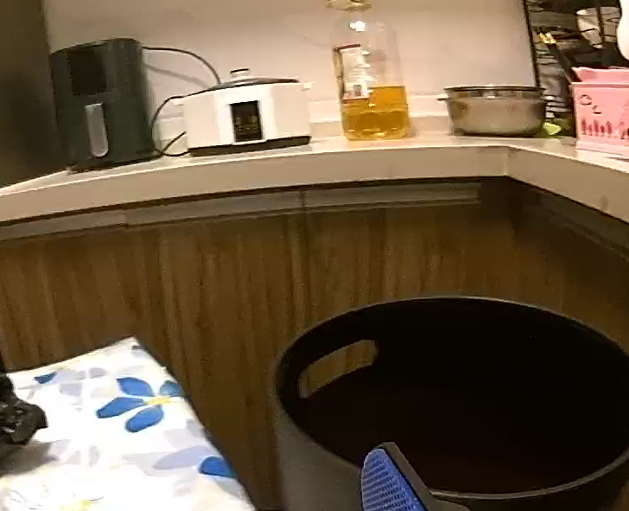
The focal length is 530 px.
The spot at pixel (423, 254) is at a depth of 34.2 inches.
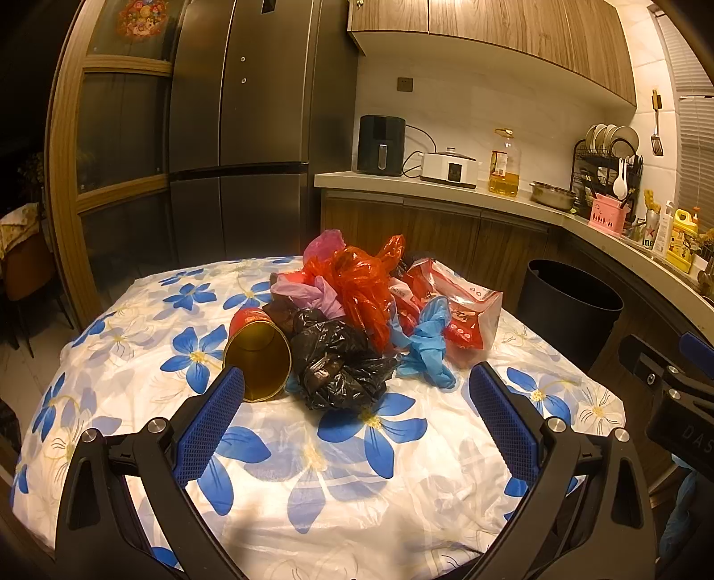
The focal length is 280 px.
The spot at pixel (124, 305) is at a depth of 13.9 inches.
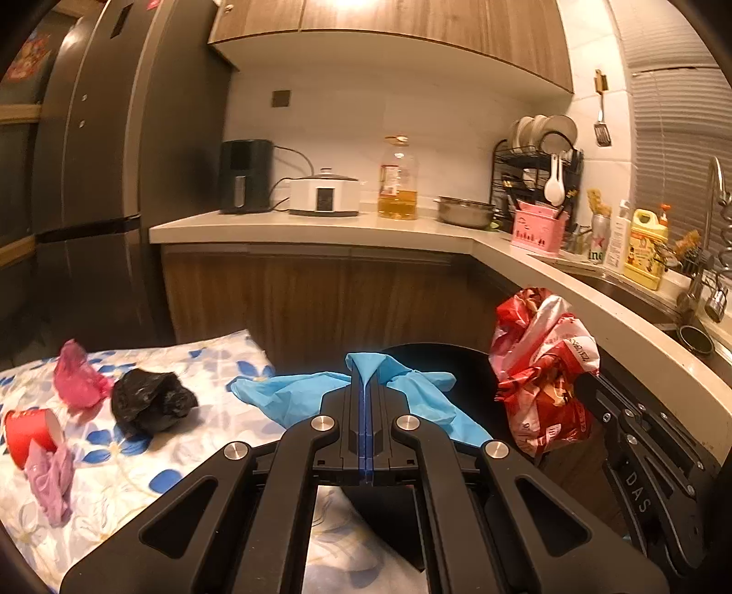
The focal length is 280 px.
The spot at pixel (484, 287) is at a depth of 28.5 inches.
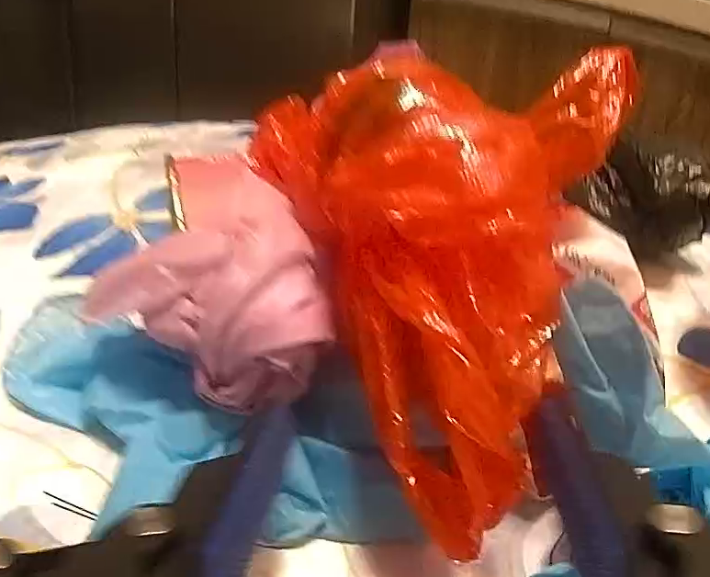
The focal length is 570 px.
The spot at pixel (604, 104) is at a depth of 6.0 inches.
